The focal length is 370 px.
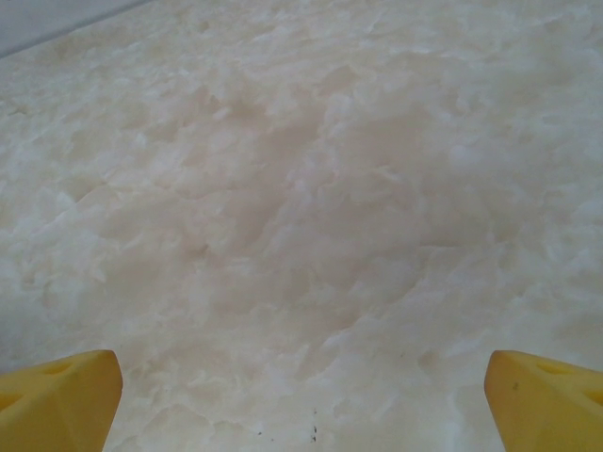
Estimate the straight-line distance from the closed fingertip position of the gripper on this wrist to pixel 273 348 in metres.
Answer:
0.143

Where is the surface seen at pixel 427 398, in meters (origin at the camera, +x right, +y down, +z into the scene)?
(0.068, 0.091, 0.198)

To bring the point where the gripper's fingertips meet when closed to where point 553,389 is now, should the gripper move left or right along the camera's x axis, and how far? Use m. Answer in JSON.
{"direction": "right", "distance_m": 0.048}

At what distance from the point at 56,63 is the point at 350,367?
1.545 feet

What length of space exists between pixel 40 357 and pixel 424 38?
0.391m

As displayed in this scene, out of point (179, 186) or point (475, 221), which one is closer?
point (475, 221)

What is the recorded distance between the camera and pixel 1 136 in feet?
1.297

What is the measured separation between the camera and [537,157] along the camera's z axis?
0.788 feet

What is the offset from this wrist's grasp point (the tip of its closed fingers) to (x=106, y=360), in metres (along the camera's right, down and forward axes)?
(-0.048, -0.004, -0.005)

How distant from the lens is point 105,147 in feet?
1.138

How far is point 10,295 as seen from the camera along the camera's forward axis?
0.299 m

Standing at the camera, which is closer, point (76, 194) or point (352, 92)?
point (352, 92)

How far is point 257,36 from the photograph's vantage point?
361mm

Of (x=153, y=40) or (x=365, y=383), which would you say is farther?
(x=153, y=40)

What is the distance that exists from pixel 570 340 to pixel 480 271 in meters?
0.055

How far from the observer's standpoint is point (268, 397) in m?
0.218

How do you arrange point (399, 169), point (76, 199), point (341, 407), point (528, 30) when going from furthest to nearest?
point (76, 199), point (528, 30), point (399, 169), point (341, 407)

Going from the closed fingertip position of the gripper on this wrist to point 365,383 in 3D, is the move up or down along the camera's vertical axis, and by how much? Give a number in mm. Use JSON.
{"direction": "down", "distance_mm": 52}

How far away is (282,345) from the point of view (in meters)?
0.229

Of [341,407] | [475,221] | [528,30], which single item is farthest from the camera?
[528,30]

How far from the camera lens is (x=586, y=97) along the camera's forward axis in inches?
9.83

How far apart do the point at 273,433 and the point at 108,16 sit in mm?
500

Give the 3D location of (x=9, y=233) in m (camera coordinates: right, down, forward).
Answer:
(-0.263, 0.003, 0.330)

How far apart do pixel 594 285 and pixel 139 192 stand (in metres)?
0.323

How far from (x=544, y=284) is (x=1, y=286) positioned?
0.400 m

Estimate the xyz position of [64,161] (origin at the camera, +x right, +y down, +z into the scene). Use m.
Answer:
(-0.228, -0.066, 0.353)

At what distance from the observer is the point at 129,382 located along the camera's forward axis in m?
0.243
